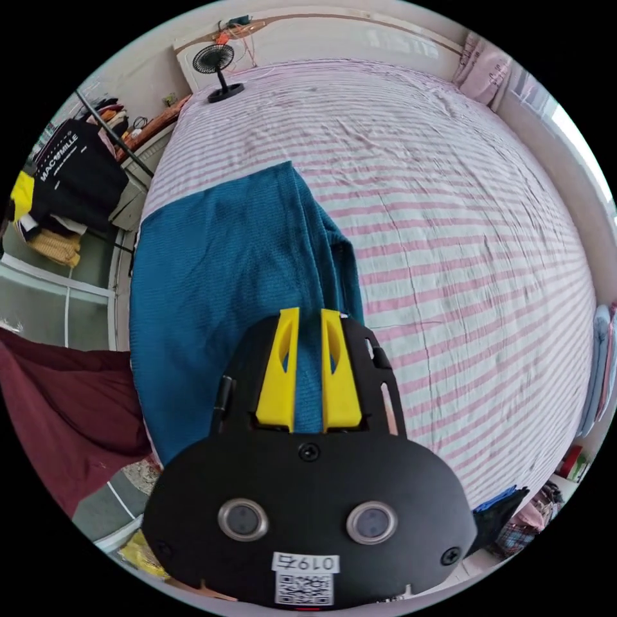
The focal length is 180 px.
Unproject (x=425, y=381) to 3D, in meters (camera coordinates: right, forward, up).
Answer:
(0.167, 0.223, -0.099)

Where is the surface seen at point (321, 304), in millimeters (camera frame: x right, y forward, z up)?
(12, 232, 12)

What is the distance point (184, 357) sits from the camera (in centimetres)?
23.2

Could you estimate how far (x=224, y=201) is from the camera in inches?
10.55

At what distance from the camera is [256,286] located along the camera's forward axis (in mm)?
245

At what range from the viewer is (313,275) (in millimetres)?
239

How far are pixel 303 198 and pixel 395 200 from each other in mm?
166

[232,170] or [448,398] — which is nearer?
[448,398]

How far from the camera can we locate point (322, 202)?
274 mm

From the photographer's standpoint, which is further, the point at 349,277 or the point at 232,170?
the point at 232,170

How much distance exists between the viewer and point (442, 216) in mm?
257

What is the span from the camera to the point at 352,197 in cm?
27.3

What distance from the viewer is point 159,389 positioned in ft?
0.682

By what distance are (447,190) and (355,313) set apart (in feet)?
1.175

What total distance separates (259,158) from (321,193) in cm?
20.1

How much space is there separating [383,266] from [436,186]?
0.857ft

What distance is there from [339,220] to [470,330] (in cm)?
28.2

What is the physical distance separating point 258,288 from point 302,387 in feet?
0.483

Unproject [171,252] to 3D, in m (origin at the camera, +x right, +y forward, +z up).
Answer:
(-0.258, 0.258, 0.113)

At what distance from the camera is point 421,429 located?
0.213 metres

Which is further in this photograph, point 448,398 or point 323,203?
point 323,203
